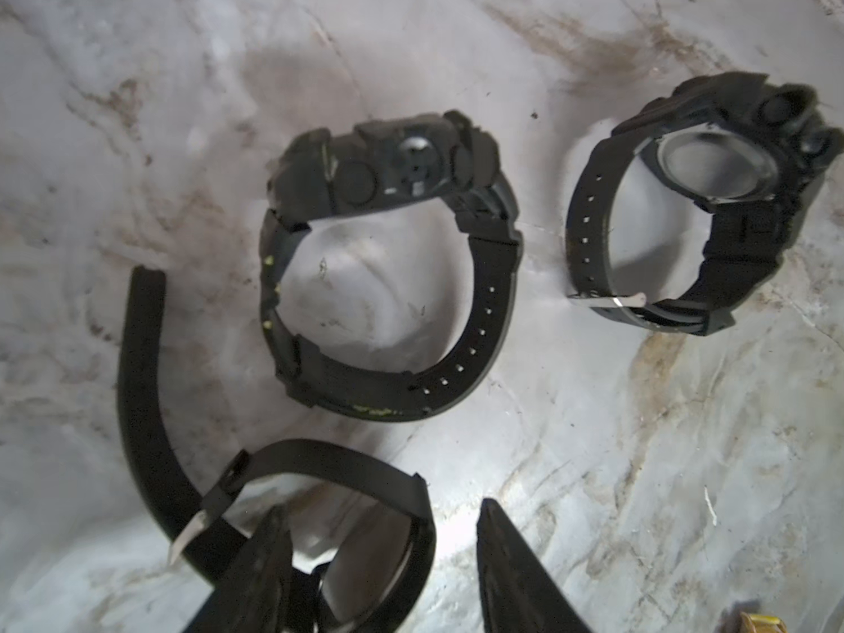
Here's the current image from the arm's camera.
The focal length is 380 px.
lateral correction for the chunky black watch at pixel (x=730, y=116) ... right
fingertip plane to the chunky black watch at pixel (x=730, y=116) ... 6.9cm
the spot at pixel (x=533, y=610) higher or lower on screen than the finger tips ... lower
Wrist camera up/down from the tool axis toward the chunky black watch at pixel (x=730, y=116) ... up
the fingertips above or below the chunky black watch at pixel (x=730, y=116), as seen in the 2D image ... below
